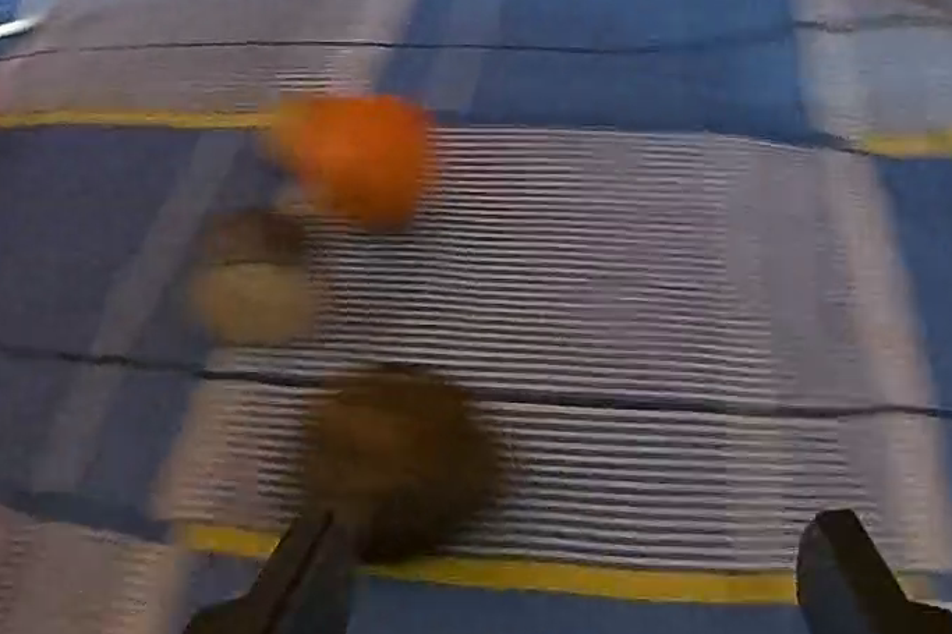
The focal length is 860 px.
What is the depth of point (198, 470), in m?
0.183
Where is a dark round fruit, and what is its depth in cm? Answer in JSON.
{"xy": [406, 457], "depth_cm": 16.0}
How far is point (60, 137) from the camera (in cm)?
27.0
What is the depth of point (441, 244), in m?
0.234
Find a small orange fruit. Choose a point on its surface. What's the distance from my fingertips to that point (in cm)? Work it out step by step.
Where the fingertips would meet: at (580, 526), depth ≈ 12.9 cm
Small orange fruit: at (360, 155), depth ≈ 21.8 cm
Ahead = object depth - fingertip depth = 21.8 - 12.9 = 8.9 cm
Right of the fingertips ≈ -5.7 cm
Down from the fingertips ≈ -7.2 cm
Distance = √(ahead² + right² + down²) = √(8.9² + (-5.7)² + (-7.2)²) = 12.8 cm
